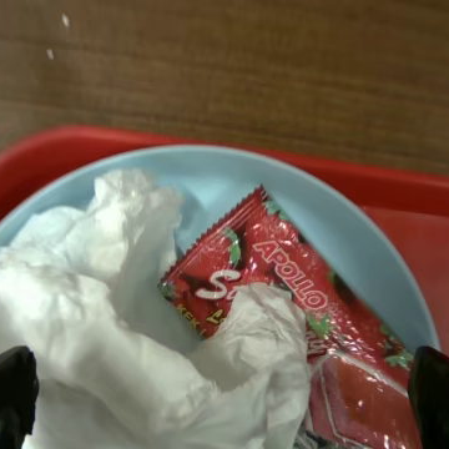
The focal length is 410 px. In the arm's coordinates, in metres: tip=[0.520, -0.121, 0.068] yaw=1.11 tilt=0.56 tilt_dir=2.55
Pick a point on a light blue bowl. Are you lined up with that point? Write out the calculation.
Light blue bowl: pixel (216, 173)
Where the gripper would land: (214, 344)
Gap right in the image ≈ 0.001 m
Gap up in the image ≈ 0.059 m
Image right, in the arm's axes = (cos(yaw), sin(yaw)) = (cos(1.11), sin(1.11)) = (0.445, 0.896)
Image up, in the arm's axes = (-sin(yaw), cos(yaw)) = (-0.896, 0.445)
Move = gap right · image right + gap up · image up = 0.001 · (0.445, 0.896) + 0.059 · (-0.896, 0.445) = (-0.052, 0.027) m
New position = tip + move = (0.520, -0.121) + (-0.052, 0.027) = (0.468, -0.094) m
Distance to move = √((-0.052)² + 0.027²) = 0.059 m
Lined up (within 0.02 m)? 0.059 ≥ 0.02, so no
